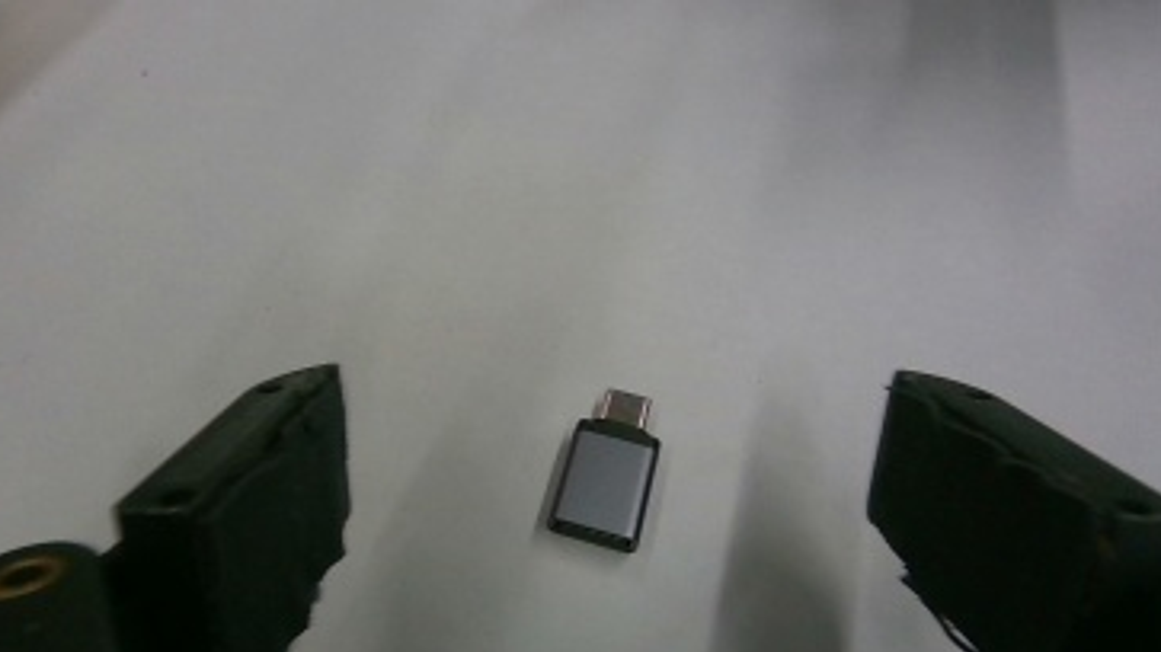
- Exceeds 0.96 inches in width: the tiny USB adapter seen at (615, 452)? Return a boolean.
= False
